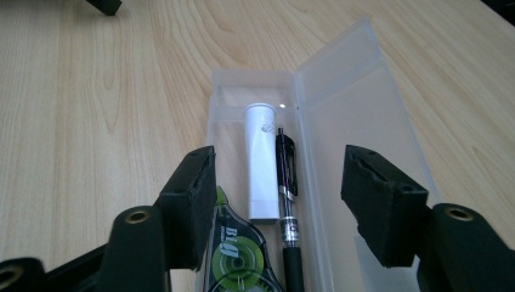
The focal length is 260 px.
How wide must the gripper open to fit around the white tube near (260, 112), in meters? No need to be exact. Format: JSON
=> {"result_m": 0.02}
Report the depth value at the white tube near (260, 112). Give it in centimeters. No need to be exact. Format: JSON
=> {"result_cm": 20}
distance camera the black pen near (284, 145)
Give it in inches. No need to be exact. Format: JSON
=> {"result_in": 8}
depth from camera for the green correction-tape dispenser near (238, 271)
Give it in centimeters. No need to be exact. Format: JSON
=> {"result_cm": 15}
